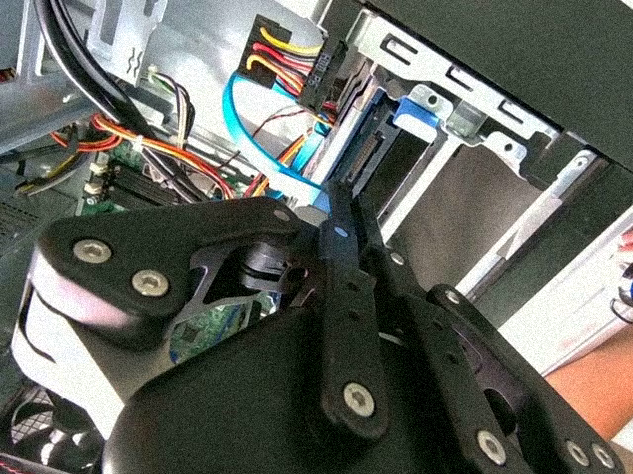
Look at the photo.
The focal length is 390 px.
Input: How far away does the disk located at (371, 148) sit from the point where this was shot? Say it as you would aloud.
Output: Sixteen centimetres.
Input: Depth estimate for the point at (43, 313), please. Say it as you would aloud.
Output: Seven centimetres.
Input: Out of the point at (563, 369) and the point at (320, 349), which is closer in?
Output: The point at (320, 349).
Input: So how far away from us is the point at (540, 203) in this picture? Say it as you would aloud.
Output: Fifteen centimetres.
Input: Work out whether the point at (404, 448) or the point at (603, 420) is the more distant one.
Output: The point at (603, 420).
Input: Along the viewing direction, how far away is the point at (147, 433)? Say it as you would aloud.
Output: Five centimetres.
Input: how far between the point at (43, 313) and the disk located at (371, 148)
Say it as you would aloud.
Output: Thirteen centimetres.
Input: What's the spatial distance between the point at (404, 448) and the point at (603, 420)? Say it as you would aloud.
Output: Forty-five centimetres.
